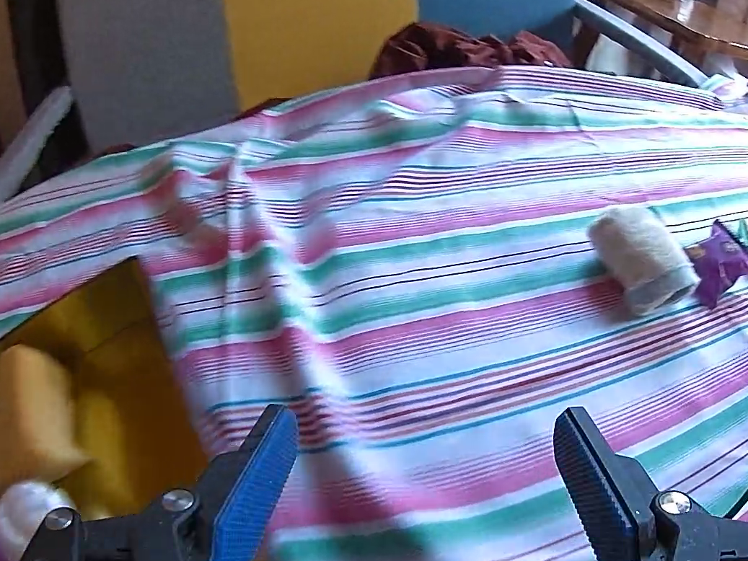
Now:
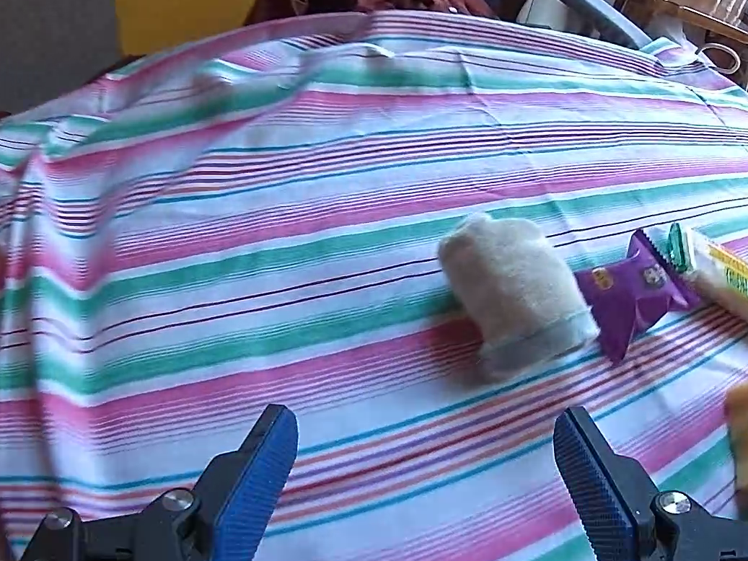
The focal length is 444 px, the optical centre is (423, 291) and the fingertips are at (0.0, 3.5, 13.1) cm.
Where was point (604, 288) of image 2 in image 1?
[698, 256]
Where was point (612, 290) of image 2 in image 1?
[704, 258]
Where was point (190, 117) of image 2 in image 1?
[373, 143]
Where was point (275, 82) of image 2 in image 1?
[437, 120]
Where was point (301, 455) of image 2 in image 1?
[509, 366]
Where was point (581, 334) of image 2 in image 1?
[690, 280]
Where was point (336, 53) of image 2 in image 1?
[481, 99]
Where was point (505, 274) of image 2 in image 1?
[638, 241]
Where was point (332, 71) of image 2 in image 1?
[482, 113]
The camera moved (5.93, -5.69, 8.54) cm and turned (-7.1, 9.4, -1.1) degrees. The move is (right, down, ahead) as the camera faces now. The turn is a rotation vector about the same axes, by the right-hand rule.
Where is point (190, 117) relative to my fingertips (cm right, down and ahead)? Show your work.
Same point in image 1: (373, 143)
Lens distortion: too large to triangulate
Depth ≈ 25.6 cm
Right of the camera ≈ -15.9 cm
Down from the camera ≈ -11.9 cm
From the fingertips = (right, down, depth) - fingertips = (-15.9, -11.9, 25.6) - (0.0, 3.5, 13.1) = (-15.9, -15.4, 12.5) cm
Would the fingertips close on that exact spot? no
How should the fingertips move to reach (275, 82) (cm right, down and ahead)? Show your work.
Same point in image 1: (437, 120)
Lens distortion: too large to triangulate
Depth ≈ 27.1 cm
Right of the camera ≈ -10.3 cm
Down from the camera ≈ -14.5 cm
From the fingertips = (right, down, depth) - fingertips = (-10.3, -14.5, 27.1) - (0.0, 3.5, 13.1) = (-10.3, -18.0, 14.0) cm
Would the fingertips close on that exact spot? no
